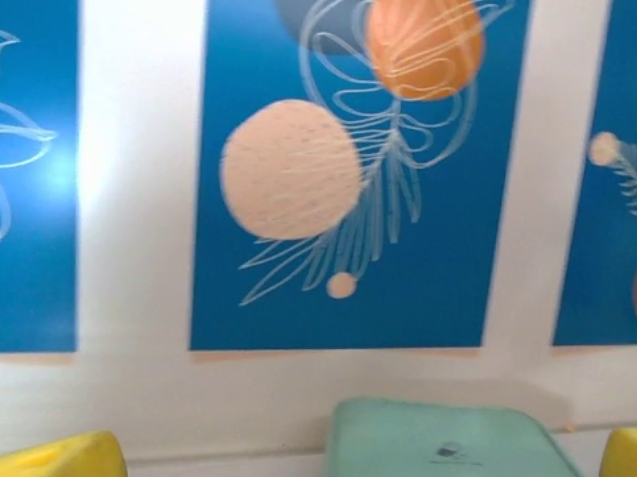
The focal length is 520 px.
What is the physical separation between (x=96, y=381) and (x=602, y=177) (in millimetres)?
746

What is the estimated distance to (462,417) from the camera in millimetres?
592

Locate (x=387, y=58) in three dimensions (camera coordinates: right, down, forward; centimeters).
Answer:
(8.5, -22.1, 64.5)

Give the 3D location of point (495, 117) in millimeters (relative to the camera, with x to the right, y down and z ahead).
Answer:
(240, -163, 695)

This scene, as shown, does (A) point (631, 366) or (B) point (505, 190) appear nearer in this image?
(B) point (505, 190)

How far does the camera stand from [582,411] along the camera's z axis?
810 mm

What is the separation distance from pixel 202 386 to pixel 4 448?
22.6 centimetres

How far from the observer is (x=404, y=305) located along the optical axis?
2.309 ft

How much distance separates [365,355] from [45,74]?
497 mm

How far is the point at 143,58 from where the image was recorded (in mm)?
579

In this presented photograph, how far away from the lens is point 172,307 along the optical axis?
627 millimetres

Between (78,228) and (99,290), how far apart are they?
73 millimetres

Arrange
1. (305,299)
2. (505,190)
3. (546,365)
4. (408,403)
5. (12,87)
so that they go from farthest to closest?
(546,365), (505,190), (305,299), (408,403), (12,87)

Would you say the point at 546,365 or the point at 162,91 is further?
the point at 546,365

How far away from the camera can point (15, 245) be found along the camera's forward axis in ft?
1.891

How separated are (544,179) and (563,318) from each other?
0.220m

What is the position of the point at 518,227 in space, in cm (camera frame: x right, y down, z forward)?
(28.9, -1.6, 73.1)

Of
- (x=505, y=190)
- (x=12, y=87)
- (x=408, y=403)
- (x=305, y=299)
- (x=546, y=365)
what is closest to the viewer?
(x=12, y=87)

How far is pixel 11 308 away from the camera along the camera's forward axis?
58.4 cm

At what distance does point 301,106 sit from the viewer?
0.630 metres

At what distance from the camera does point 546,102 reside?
71.0 cm

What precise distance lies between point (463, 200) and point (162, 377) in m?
0.451
